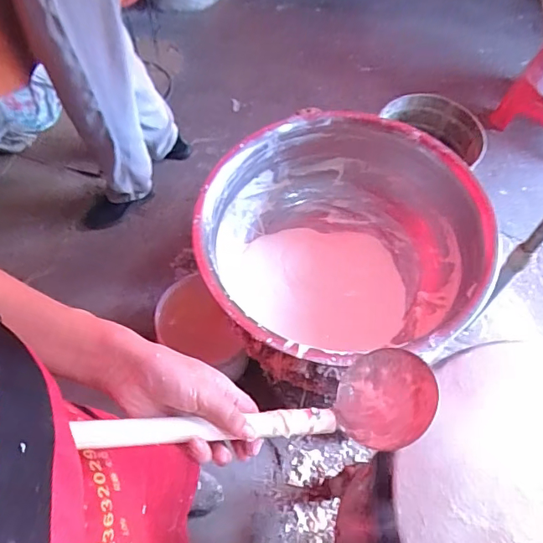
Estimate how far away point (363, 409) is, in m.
0.379
